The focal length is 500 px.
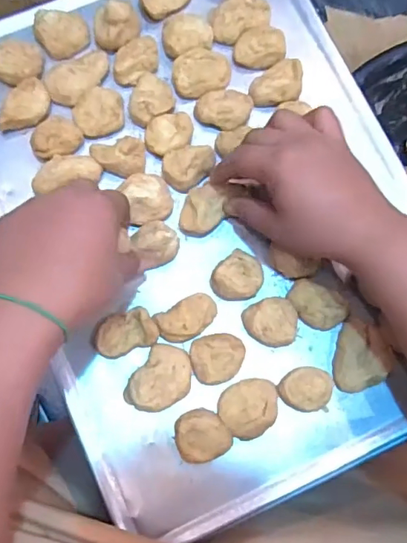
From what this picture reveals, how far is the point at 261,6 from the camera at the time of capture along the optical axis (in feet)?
1.470

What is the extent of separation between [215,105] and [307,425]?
0.268 metres

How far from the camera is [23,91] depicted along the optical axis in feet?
1.344

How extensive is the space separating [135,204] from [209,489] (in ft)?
0.727

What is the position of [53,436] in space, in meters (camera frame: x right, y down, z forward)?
(-0.123, 0.135, 0.403)

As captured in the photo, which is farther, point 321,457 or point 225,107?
point 225,107

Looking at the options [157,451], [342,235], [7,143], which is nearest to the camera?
[342,235]

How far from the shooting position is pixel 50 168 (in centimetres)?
39.8

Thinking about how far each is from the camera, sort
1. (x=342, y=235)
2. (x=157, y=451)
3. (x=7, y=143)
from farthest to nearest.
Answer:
(x=7, y=143), (x=157, y=451), (x=342, y=235)

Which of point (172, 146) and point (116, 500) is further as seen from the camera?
point (172, 146)

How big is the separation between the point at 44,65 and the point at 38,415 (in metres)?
0.291

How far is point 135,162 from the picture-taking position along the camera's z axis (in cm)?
40.9

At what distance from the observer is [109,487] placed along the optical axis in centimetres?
36.0

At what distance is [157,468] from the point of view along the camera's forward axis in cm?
36.6

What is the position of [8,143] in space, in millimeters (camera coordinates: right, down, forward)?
(-160, -104, 413)

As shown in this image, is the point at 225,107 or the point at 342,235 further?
the point at 225,107

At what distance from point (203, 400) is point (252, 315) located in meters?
0.076

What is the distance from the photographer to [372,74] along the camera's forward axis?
0.683 m

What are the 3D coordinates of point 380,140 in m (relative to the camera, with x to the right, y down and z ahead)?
(0.152, -0.112, 0.439)

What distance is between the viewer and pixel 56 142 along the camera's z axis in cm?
39.7

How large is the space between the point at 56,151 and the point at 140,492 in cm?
26.9

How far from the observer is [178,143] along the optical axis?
417 mm

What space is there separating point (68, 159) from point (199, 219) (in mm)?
115
